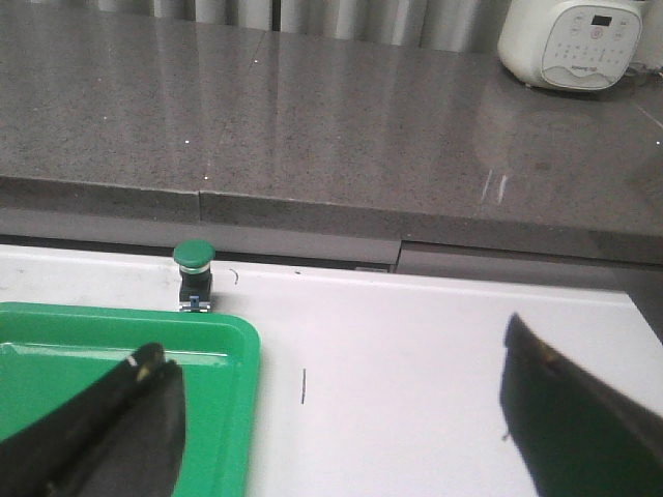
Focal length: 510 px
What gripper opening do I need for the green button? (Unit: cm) 3.8 centimeters.
